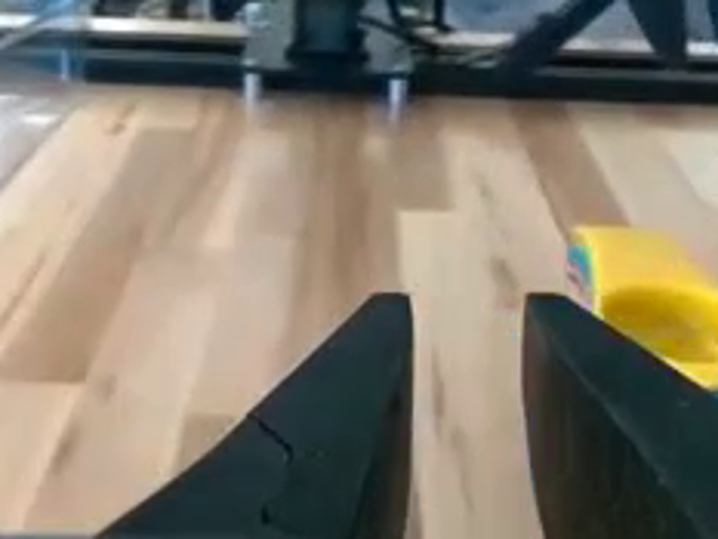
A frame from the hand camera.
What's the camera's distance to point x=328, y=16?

Approx. 73 centimeters

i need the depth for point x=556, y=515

Approx. 9 centimeters

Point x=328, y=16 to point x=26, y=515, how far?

Approx. 48 centimeters

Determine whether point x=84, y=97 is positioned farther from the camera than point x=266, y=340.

Yes

